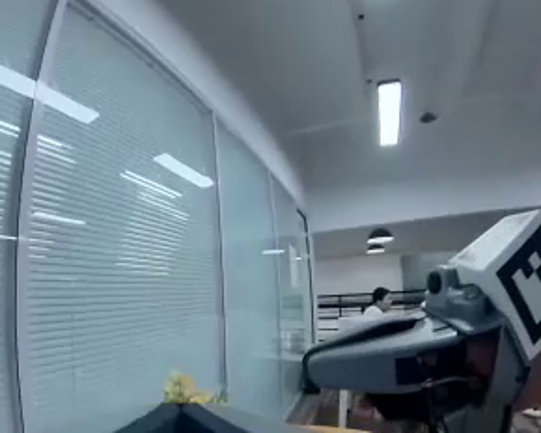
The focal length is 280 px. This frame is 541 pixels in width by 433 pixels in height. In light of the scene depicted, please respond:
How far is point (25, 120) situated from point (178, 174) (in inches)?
28.44

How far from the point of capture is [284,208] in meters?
3.022

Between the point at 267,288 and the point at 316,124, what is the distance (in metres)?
2.606

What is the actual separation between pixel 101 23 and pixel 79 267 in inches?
39.21

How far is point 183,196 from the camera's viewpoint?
4.118 feet

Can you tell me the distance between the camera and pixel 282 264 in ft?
8.607

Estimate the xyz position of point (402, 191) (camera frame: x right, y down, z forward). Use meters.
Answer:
(1.852, -0.378, 4.114)

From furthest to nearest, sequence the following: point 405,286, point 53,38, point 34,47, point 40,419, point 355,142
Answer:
point 405,286, point 355,142, point 53,38, point 34,47, point 40,419

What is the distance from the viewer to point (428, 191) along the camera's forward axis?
158.45 inches

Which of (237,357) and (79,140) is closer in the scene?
(79,140)

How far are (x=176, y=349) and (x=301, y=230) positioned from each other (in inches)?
110.33

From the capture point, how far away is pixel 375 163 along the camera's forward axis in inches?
167.33

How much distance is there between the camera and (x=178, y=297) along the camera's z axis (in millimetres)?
1081

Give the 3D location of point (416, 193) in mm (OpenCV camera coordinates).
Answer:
(2053, -358, 4062)

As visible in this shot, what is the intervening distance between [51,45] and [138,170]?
0.540 metres

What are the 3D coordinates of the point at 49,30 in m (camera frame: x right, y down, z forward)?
(-0.657, -0.663, 0.678)

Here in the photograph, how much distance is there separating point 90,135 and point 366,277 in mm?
6527

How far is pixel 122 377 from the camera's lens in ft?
2.343

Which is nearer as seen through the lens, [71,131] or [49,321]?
[49,321]

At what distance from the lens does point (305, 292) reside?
3398 millimetres

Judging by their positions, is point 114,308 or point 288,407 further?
point 288,407

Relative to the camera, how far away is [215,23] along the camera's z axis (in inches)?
84.38

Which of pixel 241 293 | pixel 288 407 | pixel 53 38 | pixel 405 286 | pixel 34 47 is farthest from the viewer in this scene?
pixel 405 286
